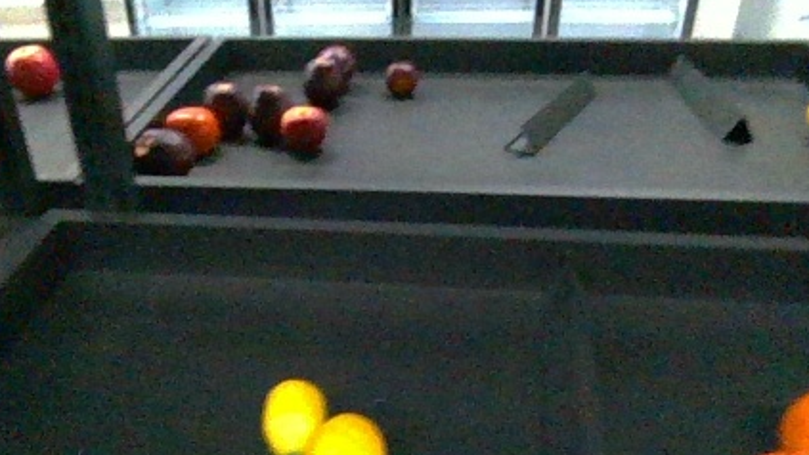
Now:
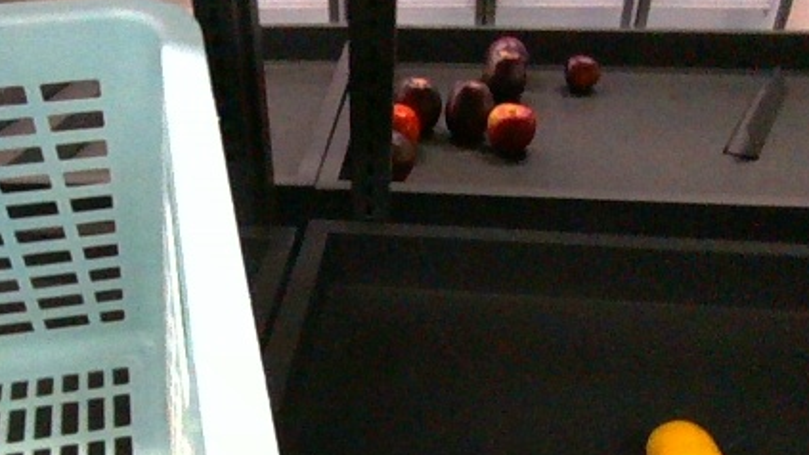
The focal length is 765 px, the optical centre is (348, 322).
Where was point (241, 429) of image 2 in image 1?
moved
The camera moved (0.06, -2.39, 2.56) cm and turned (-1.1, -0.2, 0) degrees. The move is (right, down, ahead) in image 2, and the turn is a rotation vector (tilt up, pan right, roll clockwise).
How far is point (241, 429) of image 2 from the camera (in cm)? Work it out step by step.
Match in image 1: it moved, so can't triangulate
Depth ~ 18.4 cm
